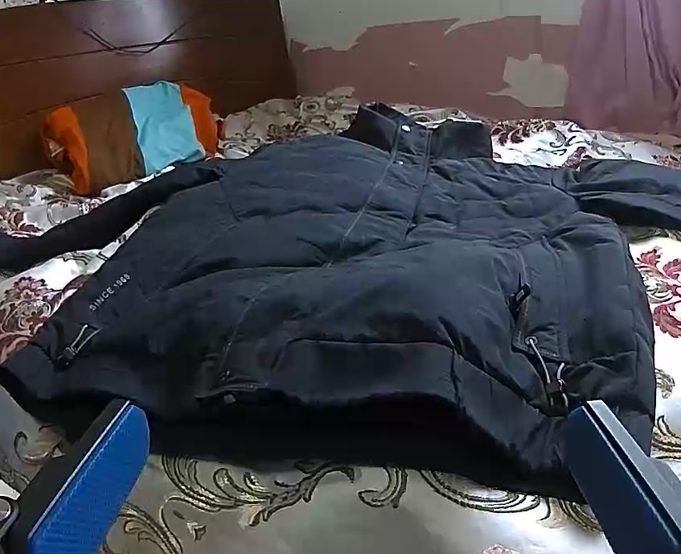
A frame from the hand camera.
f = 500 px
Say how far the spot at pixel x=183, y=427 is from the spot at pixel x=612, y=316. Measure in cm. Return JSON.
Answer: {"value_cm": 28.6}
Say how far the spot at pixel x=609, y=146 is from the spot at pixel x=322, y=534. Measure in cm. Return JSON.
Answer: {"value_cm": 107.2}
Say how far the spot at pixel x=547, y=18 is from the spot at pixel x=105, y=138. Measure in cm. Return JSON.
Answer: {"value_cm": 129.3}
Tell me how far into the scene the spot at pixel x=612, y=316 sits, measured from the camera. Measure in cm. Return JSON.
Answer: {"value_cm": 29.1}
Need to know if the spot at pixel x=547, y=18 is further from the camera than the spot at pixel x=322, y=534. Return JSON.
Answer: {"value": true}
Tell me how far into the scene the spot at pixel x=609, y=146 sits, measured from the camera. Measure in cm. Return JSON.
Answer: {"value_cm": 99.8}
Estimate how far from the lens the spot at pixel x=57, y=171 is. Measure in cm. Return JSON.
Answer: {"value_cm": 110.5}
Depth to the spot at pixel x=105, y=138, please. Measure in cm. Return JSON.
Answer: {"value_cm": 107.1}
